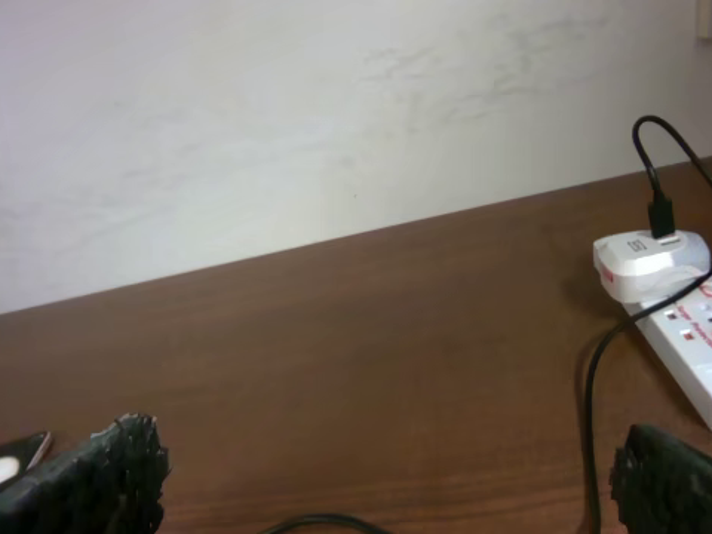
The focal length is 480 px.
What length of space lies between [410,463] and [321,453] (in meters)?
0.07

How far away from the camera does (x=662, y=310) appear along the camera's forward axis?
316 millimetres

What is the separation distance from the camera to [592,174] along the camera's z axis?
0.59 m

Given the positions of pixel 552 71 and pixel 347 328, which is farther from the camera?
pixel 552 71

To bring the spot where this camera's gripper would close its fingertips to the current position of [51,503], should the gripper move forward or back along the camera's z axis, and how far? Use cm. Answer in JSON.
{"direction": "back", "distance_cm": 2.5}

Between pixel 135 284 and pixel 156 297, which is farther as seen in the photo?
pixel 135 284

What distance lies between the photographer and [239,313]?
0.54m

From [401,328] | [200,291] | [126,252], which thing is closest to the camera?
[401,328]

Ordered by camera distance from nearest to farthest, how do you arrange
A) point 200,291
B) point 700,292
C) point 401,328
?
point 700,292, point 401,328, point 200,291

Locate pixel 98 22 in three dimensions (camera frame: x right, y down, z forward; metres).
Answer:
(-0.281, -0.268, 0.547)

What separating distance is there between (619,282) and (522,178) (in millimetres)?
292

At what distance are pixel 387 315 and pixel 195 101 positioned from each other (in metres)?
0.35

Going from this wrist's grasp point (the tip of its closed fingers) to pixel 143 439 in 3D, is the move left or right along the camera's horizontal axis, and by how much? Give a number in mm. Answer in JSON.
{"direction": "left", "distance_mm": 46}

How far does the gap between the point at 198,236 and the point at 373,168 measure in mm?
254

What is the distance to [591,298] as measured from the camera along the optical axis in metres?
0.39

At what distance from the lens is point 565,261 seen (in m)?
0.45

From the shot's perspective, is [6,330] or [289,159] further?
[6,330]

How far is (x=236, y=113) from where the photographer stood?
1.910ft

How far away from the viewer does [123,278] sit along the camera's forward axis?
0.70m

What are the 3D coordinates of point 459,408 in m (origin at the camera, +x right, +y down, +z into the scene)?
(0.072, 0.098, 0.329)

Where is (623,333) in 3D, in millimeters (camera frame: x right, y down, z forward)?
(201, 50, 345)

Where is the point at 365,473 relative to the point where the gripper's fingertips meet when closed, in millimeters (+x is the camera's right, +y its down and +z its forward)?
(-1, 96, 210)

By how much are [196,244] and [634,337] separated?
1.770ft

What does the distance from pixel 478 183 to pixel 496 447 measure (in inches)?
15.17

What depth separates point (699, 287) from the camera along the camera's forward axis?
0.32m

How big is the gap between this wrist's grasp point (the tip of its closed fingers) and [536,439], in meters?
0.23

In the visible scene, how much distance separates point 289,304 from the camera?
20.82 inches
